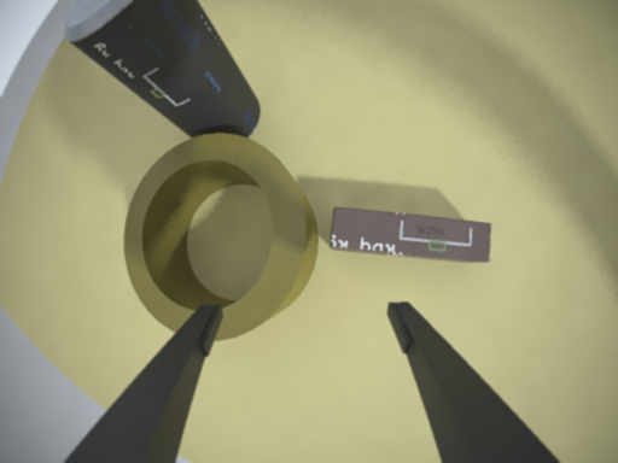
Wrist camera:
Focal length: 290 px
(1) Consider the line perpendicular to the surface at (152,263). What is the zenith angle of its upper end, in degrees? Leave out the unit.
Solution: 89
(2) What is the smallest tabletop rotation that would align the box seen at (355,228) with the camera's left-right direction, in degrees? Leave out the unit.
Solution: 6
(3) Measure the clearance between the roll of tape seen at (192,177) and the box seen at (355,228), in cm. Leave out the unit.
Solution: 0.9
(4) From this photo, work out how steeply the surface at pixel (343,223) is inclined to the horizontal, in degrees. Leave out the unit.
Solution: 0
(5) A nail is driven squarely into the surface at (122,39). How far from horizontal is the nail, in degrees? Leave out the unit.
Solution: 0
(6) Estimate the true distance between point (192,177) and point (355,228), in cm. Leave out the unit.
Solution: 9.6
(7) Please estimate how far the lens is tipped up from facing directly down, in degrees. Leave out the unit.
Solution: 11
